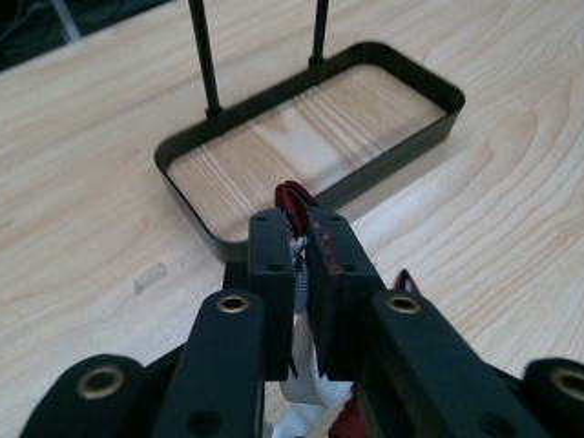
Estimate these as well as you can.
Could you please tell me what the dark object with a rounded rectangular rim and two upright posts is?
A black rack or stand
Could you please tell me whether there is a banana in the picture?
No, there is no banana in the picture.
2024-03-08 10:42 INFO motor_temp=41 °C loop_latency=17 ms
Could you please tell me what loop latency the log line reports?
17 ms
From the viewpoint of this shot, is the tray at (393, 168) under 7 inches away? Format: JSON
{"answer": false}
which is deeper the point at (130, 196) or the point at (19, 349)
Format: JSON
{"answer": "point at (130, 196)"}
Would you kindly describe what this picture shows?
A dark gripper holds a red and white fabric item above a pale wood-grain surface, with a black rack or stand just beyond it.
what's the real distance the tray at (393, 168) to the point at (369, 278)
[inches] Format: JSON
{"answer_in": 8.0}
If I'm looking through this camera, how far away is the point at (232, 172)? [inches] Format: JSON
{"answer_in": 10.4}
